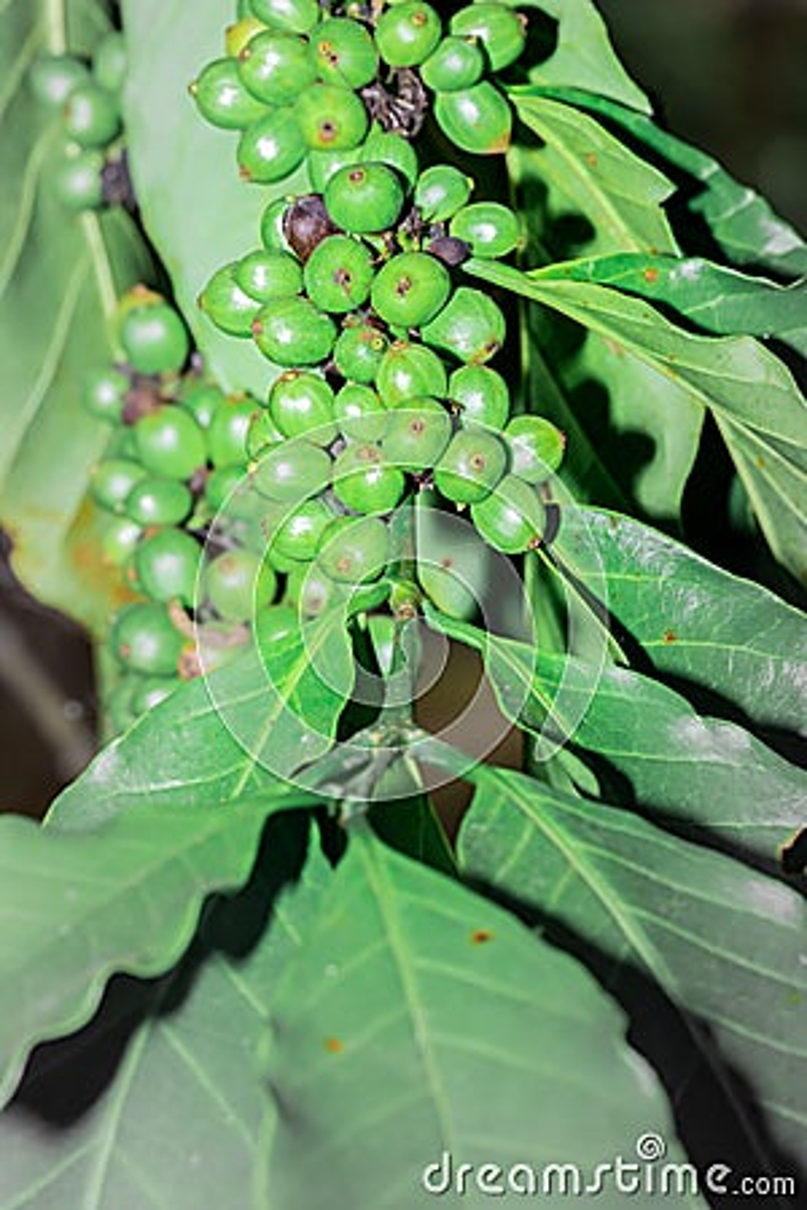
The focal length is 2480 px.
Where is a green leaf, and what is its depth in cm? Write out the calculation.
Location: (224, 732)
Edges: (49, 821), (353, 662)
Span in the image = √((353 − 49)² + (821 − 662)²) = 343 px
Actual span ≈ 5.5 cm
Distance = focal length × actual span ÷ span in the image = 2480 × 5.5 ÷ 343 = 39.8 cm
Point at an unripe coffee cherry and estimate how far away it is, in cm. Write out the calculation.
Location: (294, 332)
Edges: (254, 324), (334, 340)
Span in the image = √((334 − 254)² + (340 − 324)²) = 82 px
Actual span ≈ 1.3 cm
Distance = focal length × actual span ÷ span in the image = 2480 × 1.3 ÷ 82 = 39.3 cm
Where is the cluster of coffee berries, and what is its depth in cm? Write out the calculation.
Location: (176, 509)
Edges: (154, 294), (186, 676)
Span in the image = √((186 − 154)² + (676 − 294)²) = 383 px
Actual span ≈ 7.9 cm
Distance = focal length × actual span ÷ span in the image = 2480 × 7.9 ÷ 383 = 51.2 cm
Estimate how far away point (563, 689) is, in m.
0.402
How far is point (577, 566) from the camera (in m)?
0.425
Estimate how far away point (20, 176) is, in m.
0.542
